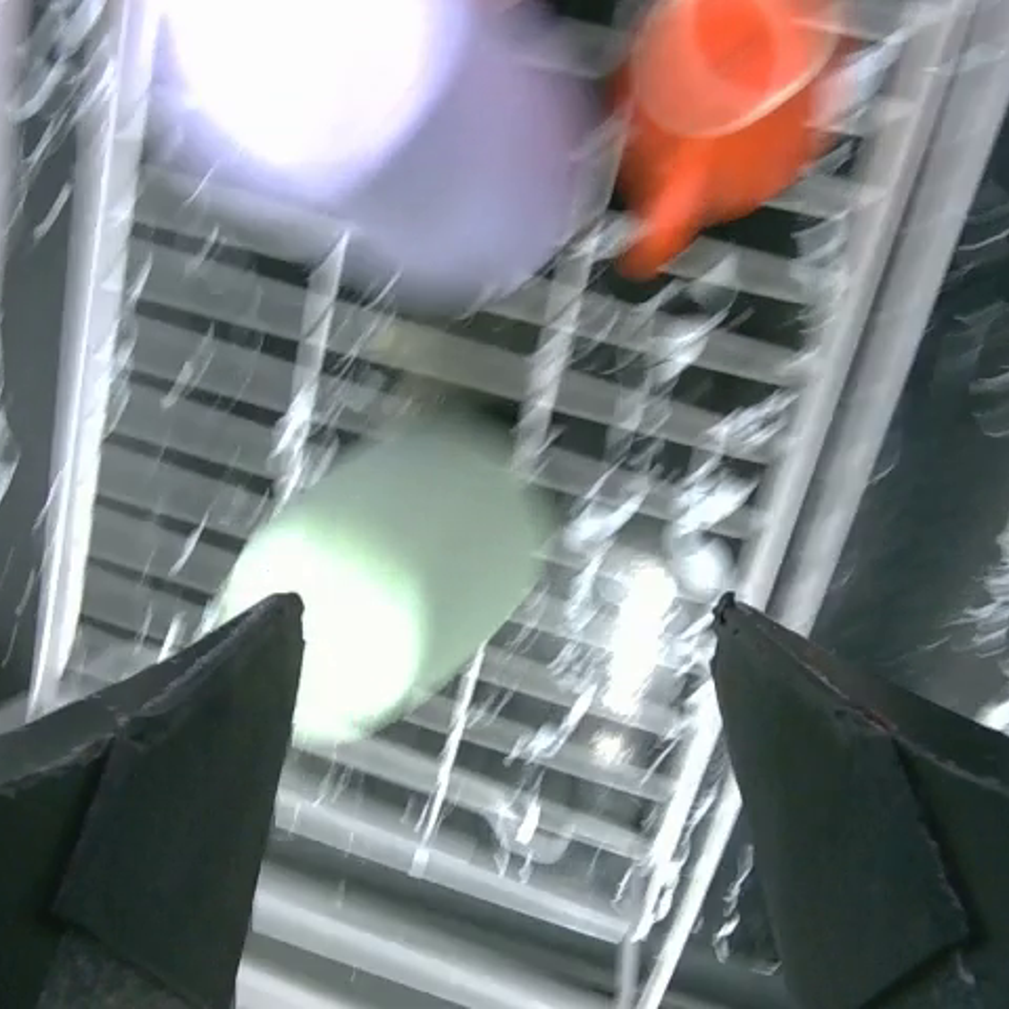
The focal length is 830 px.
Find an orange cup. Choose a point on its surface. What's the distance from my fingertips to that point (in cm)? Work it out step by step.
Where the fingertips would meet: at (502, 621), depth ≈ 14.9 cm
Orange cup: at (717, 83), depth ≈ 20.3 cm
Forward = object depth - fingertip depth = 20.3 - 14.9 = 5.4 cm
Right of the fingertips ≈ 5.3 cm
Down from the fingertips ≈ -12.6 cm
Distance = √(forward² + right² + down²) = √(5.4² + 5.3² + (-12.6)²) = 14.7 cm
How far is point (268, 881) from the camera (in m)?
0.403
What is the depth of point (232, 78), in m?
0.151
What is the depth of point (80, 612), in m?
0.388
